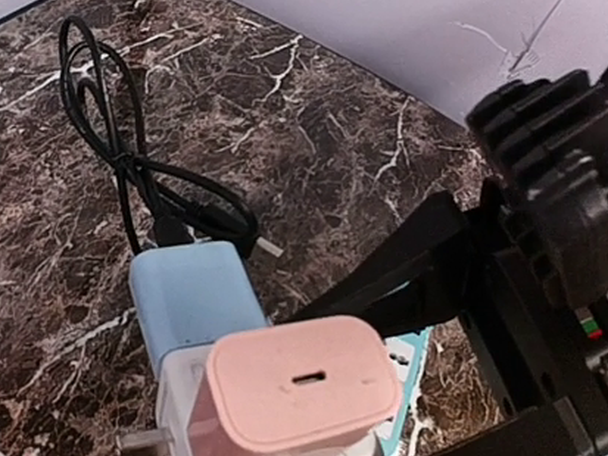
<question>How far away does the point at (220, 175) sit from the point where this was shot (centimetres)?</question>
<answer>In camera coordinates, the point at (220, 175) has a depth of 46.5 centimetres.</answer>
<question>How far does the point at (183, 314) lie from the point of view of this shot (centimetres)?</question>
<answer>The z-distance from the camera to the point at (183, 314) is 16.2 centimetres.</answer>
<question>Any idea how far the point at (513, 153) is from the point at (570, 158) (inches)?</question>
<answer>Between the point at (513, 153) and the point at (570, 158), the distance is 0.4 inches.</answer>
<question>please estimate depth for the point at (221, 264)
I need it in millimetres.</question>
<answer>From the lens, the point at (221, 264) is about 182 millimetres away.</answer>
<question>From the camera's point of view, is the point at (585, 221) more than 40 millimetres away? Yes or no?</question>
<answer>Yes</answer>
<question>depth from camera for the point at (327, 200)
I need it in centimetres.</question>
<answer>The depth of the point at (327, 200) is 49.4 centimetres.</answer>
